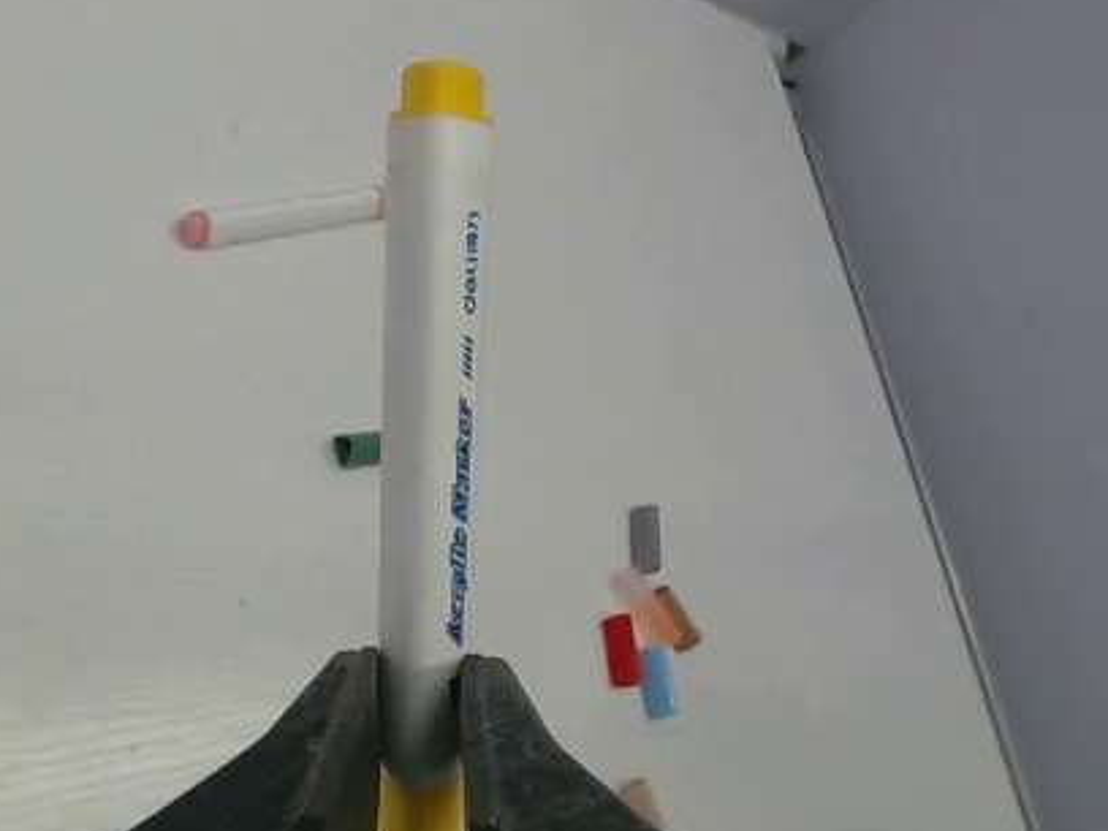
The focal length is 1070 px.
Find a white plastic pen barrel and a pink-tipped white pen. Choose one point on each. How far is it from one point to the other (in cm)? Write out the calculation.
White plastic pen barrel: pixel (441, 131), depth ≈ 12.9 cm
Pink-tipped white pen: pixel (253, 221), depth ≈ 40.2 cm
Difference across the image ≈ 10.9 cm
Depth difference = 40.2 − 12.9 = 27.3 cm
Distance = √(difference across the image² + depth difference²) = √(10.9² + 27.3²) = 29.4 cm
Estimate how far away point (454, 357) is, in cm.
13.5
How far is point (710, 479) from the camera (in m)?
0.54
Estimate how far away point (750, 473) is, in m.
0.56
